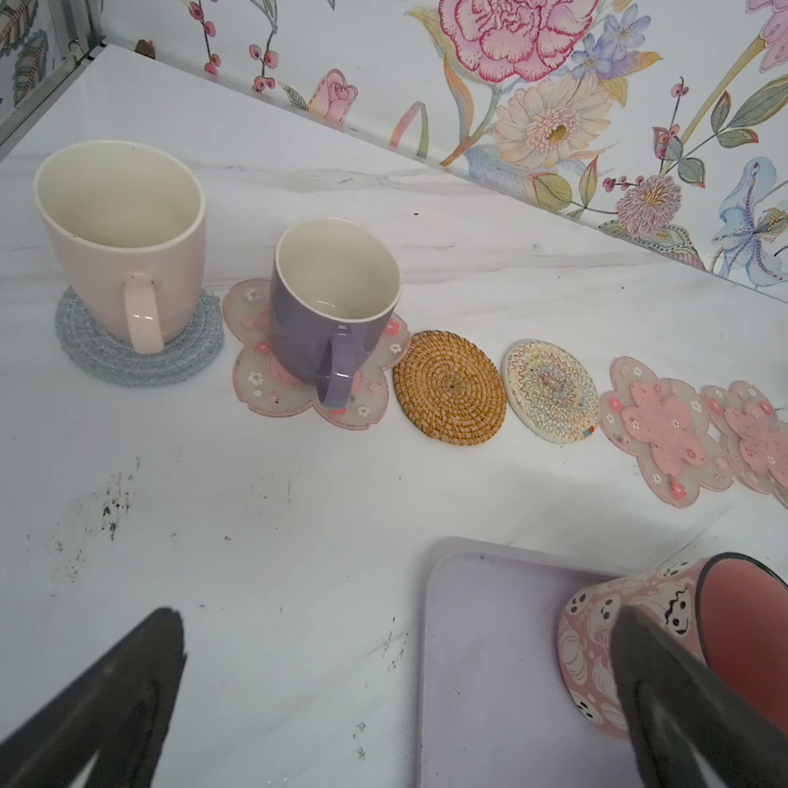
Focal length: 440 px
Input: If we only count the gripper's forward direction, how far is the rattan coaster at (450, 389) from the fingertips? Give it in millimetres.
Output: 279
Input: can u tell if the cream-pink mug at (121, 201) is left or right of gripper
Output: left
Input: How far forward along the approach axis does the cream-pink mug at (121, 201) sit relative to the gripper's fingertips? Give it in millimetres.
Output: 234
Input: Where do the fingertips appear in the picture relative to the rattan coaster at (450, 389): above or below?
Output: below
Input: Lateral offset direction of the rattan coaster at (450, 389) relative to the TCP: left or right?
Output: right
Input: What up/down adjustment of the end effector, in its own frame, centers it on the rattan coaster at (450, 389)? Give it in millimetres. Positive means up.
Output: -88
